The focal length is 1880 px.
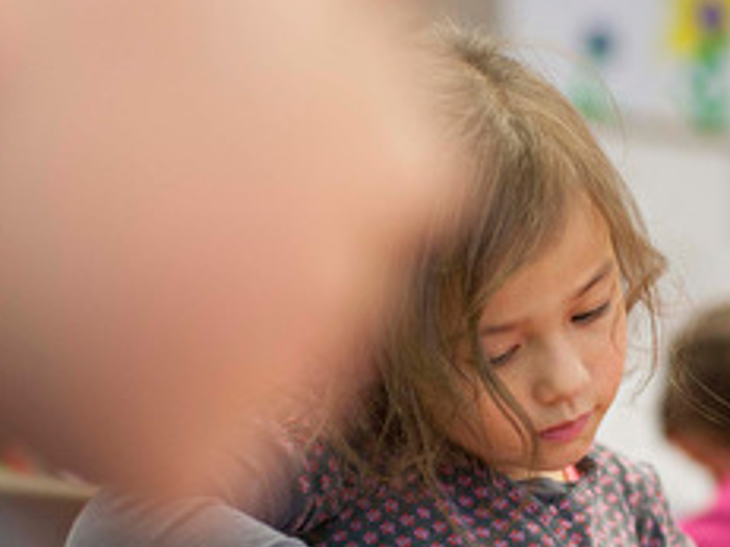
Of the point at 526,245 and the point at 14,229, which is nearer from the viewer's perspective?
the point at 14,229

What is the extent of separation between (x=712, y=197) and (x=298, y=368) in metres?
4.46

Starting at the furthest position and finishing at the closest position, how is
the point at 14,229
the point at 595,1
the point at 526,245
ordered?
1. the point at 595,1
2. the point at 526,245
3. the point at 14,229

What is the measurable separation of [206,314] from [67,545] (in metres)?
0.70

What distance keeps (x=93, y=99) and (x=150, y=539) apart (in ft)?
2.24

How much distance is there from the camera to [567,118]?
42.9 inches

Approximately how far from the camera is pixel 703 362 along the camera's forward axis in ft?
8.58

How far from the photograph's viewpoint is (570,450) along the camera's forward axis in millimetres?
1030

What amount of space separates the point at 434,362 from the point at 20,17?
2.20 feet

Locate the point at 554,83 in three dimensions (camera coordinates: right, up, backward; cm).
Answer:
(11, 11, -114)

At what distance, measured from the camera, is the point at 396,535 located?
40.7 inches

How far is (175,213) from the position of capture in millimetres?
349

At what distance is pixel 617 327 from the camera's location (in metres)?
1.04

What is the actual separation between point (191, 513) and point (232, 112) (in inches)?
26.4

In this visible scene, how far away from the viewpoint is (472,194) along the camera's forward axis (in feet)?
3.28

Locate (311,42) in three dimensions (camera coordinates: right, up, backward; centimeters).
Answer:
(-1, 4, -36)

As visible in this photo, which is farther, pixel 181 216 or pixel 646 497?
pixel 646 497

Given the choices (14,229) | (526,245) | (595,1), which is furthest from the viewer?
(595,1)

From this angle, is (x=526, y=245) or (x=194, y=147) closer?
(x=194, y=147)

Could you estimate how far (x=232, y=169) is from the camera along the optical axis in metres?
0.35

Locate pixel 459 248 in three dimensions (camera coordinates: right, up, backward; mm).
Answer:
(50, 14, -1006)

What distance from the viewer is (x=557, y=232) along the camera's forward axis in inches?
40.3

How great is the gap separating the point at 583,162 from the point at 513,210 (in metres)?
0.06
